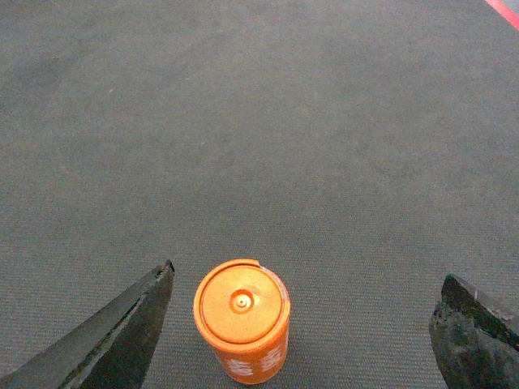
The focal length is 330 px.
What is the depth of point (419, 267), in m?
0.253
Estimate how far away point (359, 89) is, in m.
0.437
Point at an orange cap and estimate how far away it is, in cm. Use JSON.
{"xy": [242, 300], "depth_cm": 15.4}
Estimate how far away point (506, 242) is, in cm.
26.7
